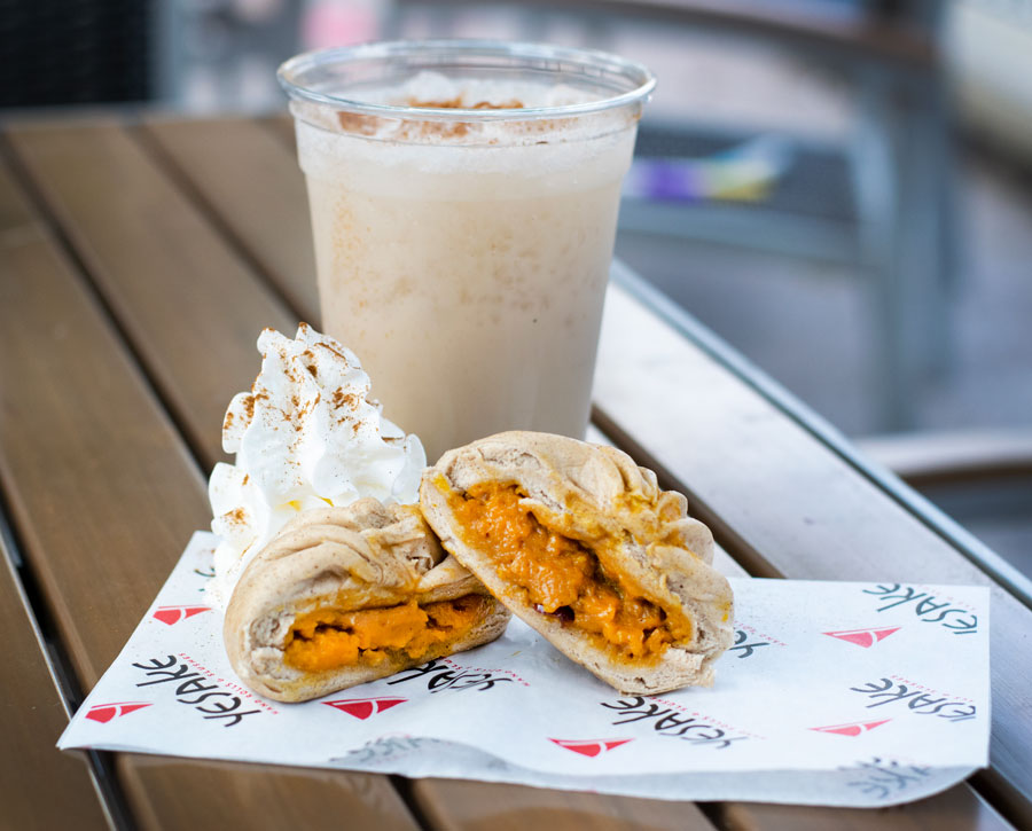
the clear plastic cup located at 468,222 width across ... 0.11 m
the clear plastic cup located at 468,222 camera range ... 0.50 m
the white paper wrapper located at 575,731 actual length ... 0.21 m
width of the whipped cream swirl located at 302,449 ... 0.05 m
